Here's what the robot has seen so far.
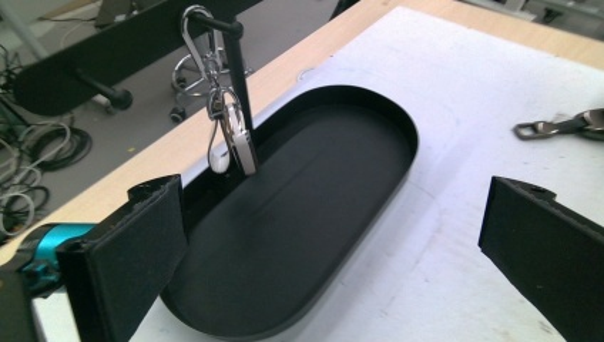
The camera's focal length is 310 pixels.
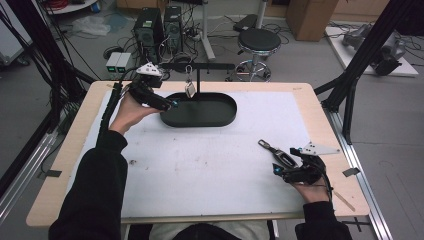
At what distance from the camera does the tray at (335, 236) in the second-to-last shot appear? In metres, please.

0.286

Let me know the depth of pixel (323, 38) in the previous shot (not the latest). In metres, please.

0.524

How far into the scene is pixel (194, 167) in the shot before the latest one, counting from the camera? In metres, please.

0.345

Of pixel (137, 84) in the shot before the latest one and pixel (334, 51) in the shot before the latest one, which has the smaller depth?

pixel (334, 51) in the shot before the latest one

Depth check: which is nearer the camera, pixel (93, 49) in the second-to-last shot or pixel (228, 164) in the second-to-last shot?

pixel (93, 49) in the second-to-last shot

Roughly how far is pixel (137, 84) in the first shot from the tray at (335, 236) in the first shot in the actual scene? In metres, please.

1.527

